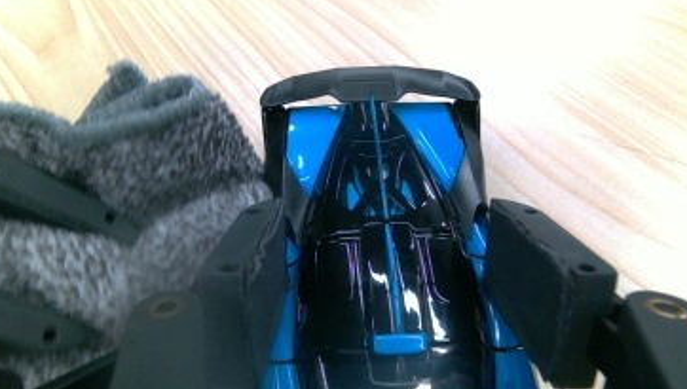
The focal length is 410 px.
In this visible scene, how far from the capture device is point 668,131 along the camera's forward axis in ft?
0.541

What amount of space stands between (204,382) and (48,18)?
0.763 ft

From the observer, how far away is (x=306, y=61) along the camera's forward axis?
18.8cm

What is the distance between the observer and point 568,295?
6.4 centimetres

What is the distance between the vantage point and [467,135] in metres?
0.123

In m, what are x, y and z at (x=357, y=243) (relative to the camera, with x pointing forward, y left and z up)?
(0.085, -0.003, -0.010)

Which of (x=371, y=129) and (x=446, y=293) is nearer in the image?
(x=446, y=293)

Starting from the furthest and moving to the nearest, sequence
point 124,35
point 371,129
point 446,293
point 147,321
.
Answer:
point 124,35 > point 371,129 > point 446,293 > point 147,321

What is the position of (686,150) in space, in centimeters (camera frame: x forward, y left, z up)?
(15.9, -13.5, 1.7)

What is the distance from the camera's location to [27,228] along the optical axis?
10.0 cm

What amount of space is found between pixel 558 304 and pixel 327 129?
7.7cm

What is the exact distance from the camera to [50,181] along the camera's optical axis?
0.338 feet

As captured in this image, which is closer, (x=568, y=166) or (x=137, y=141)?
(x=137, y=141)

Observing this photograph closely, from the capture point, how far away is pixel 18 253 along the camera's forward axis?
0.315 ft

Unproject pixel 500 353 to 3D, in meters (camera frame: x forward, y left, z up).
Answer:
(0.081, -0.032, -0.032)

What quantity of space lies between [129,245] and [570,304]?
100 mm

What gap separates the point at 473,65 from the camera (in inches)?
7.37

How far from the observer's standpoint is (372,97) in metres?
0.130

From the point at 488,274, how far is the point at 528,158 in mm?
85

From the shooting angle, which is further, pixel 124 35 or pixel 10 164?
pixel 124 35

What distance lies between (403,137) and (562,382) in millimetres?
74

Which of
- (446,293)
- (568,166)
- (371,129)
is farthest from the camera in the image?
(568,166)
